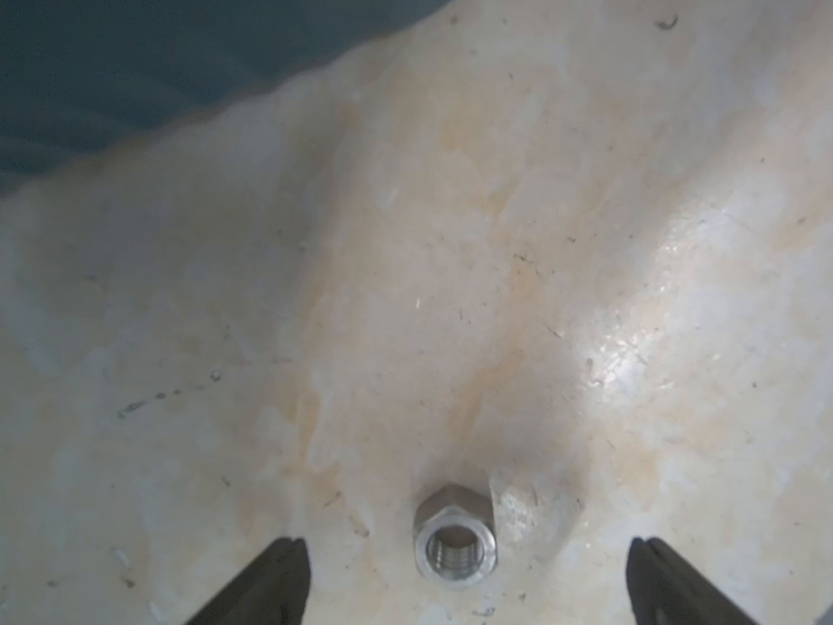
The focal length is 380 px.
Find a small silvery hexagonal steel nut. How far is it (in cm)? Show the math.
Pixel: (452, 524)
Endpoints: (414, 540), (494, 532)
Apparent size = sqrt((494 - 414)^2 + (540 - 532)^2) = 80 px
True size: about 2.2 cm
Depth = focal length * true size / apparent size = 380 * 2.2 / 80 = 10.5 cm
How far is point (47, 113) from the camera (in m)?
0.094
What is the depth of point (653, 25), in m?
0.092
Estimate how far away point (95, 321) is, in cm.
10.7
